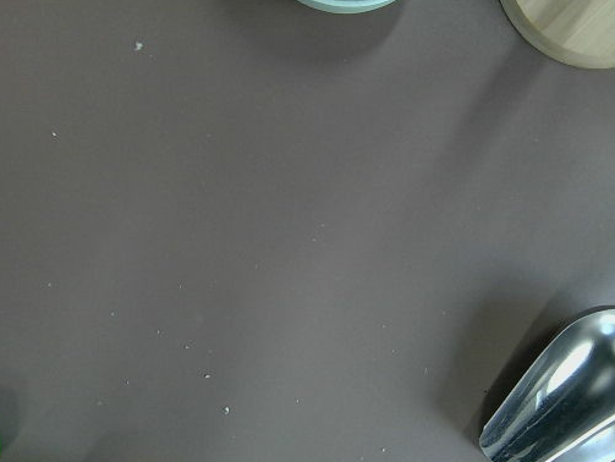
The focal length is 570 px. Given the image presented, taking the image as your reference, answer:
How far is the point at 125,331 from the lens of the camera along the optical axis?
0.39m

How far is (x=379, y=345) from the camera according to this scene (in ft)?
1.29

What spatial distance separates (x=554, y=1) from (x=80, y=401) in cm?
42.7

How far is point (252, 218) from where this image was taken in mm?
393

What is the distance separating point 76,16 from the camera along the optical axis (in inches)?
15.49

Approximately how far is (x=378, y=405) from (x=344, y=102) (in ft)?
0.70

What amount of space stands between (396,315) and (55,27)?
304 mm

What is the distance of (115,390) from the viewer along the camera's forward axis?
392 mm

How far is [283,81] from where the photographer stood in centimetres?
39.4

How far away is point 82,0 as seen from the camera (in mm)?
394

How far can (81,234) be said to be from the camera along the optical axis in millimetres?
392

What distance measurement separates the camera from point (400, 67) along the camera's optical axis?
0.40 m

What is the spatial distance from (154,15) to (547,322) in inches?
13.66

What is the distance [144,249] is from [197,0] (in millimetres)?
174

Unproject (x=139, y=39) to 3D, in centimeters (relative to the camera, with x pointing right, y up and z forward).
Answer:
(-11.3, 13.0, 39.4)

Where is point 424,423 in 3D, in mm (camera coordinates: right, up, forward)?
(83, -137, 393)

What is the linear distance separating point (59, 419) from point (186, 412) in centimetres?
8.6

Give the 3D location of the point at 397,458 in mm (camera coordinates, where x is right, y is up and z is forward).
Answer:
(64, -162, 393)
